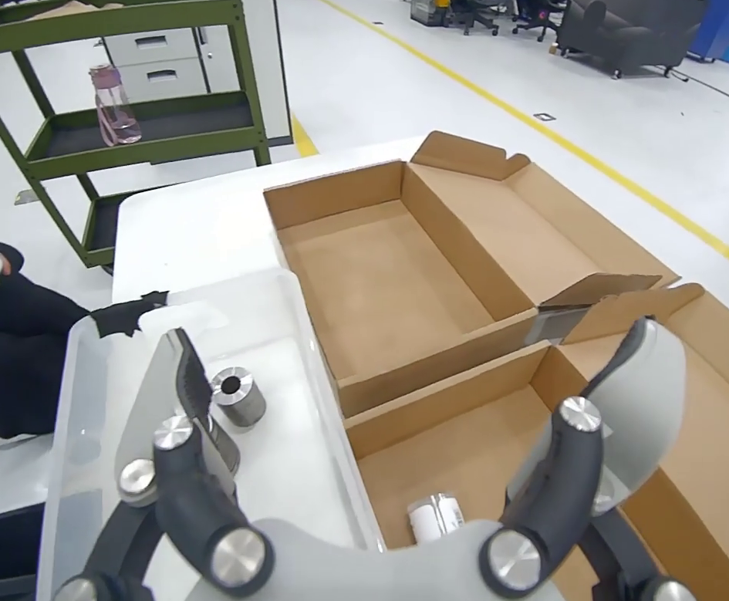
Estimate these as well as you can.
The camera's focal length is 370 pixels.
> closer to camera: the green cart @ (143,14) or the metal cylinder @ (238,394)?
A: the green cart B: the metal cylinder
B: the metal cylinder
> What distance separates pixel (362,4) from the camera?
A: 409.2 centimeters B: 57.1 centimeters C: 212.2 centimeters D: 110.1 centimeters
A: 409.2 centimeters
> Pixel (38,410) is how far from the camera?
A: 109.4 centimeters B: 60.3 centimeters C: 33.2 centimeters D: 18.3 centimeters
B: 60.3 centimeters
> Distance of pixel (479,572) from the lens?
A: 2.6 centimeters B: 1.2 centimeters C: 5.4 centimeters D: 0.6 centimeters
C: 5.4 centimeters
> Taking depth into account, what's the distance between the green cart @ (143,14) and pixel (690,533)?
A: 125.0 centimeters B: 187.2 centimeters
A: 125.0 centimeters
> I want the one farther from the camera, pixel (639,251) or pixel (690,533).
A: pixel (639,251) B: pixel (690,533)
A: pixel (639,251)
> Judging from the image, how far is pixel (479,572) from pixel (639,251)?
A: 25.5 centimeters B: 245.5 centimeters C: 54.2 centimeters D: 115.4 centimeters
C: 54.2 centimeters
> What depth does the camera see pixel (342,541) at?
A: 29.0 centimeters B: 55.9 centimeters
A: 29.0 centimeters
